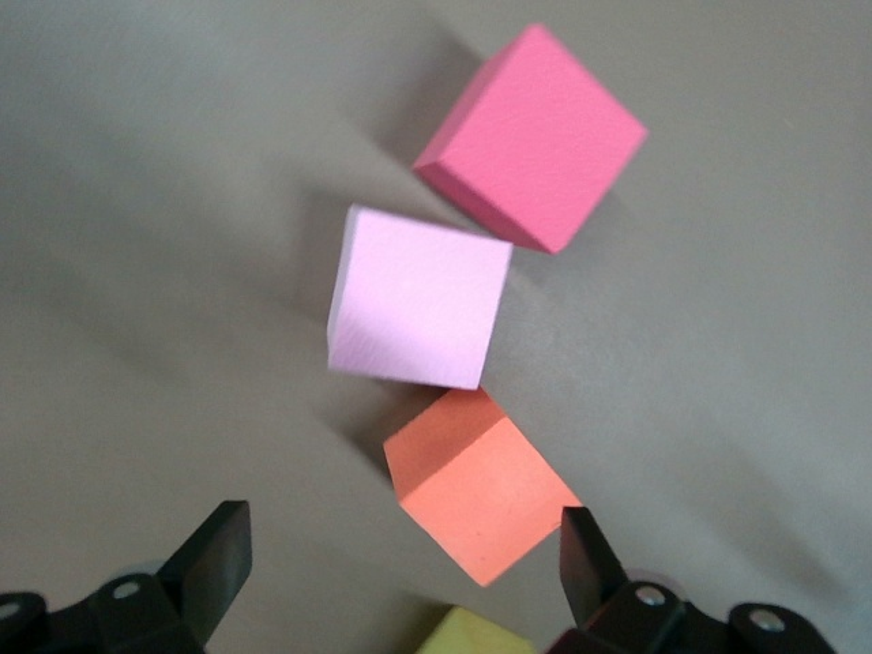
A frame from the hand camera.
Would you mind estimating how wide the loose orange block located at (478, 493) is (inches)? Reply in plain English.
A grasp on the loose orange block located at (478, 493) requires a jaw opening of about 3.2in.
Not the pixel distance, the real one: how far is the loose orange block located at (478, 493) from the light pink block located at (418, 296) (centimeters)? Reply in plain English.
The distance from the loose orange block located at (478, 493) to the light pink block located at (418, 296) is 9.2cm.
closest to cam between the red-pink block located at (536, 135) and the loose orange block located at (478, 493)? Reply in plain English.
For the red-pink block located at (536, 135) versus the loose orange block located at (478, 493), closer to the camera is the red-pink block.
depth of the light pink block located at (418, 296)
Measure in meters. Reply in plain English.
Along the camera's viewing axis, the light pink block located at (418, 296) is 0.198m out.
